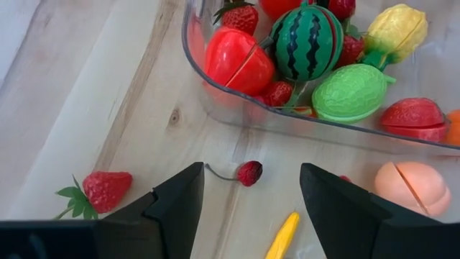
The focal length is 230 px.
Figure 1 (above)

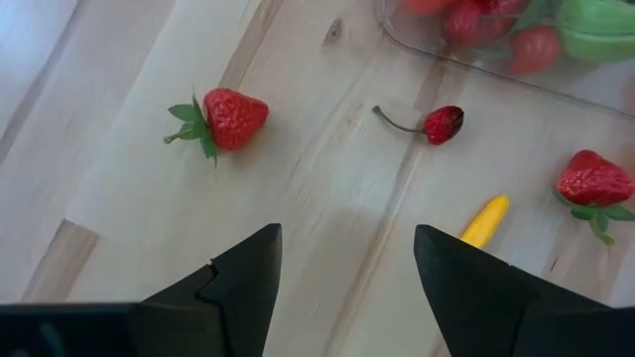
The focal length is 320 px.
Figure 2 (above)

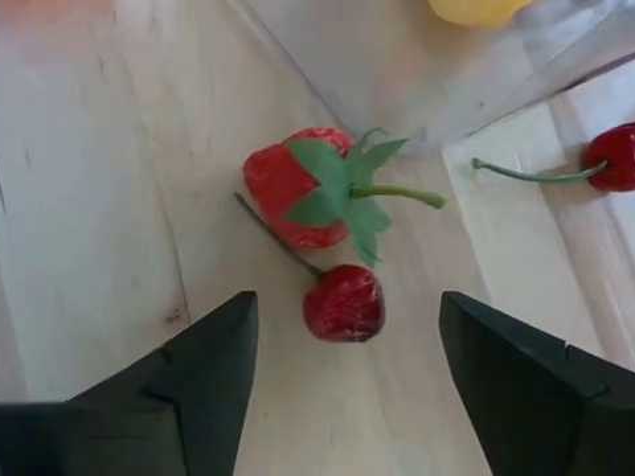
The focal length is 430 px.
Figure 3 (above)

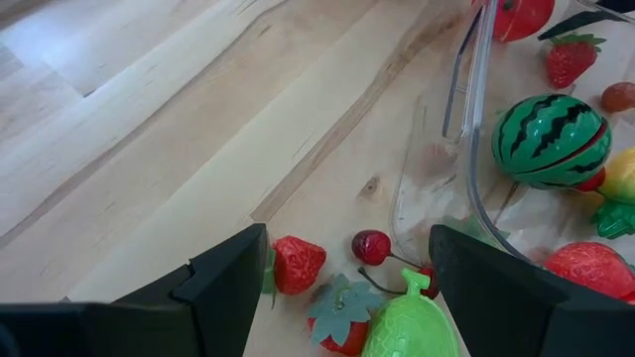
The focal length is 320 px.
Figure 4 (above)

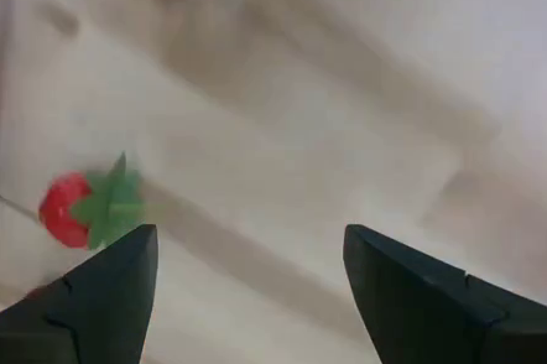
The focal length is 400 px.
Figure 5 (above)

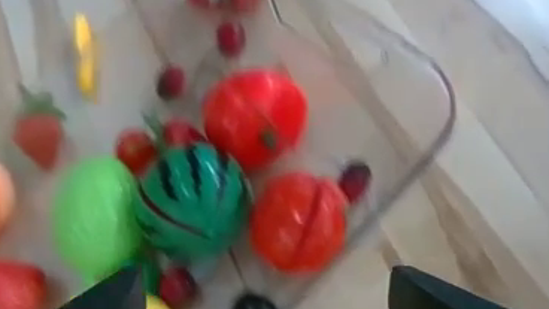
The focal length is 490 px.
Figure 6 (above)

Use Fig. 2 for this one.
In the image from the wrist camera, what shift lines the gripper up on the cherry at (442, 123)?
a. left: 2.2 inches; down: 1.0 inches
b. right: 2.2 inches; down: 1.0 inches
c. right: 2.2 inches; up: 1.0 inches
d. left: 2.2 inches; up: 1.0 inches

c

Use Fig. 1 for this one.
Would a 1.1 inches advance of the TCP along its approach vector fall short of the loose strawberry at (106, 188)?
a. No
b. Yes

b

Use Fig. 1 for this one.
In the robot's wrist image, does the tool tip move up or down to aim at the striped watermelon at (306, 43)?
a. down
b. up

b

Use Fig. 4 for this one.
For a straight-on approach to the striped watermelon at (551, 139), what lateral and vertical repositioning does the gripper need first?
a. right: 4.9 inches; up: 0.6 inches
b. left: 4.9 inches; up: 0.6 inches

a

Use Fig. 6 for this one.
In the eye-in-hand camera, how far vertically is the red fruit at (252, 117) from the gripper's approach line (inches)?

Up: 0.3 inches.

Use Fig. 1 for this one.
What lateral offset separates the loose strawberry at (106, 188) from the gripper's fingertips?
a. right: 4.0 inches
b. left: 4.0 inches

b

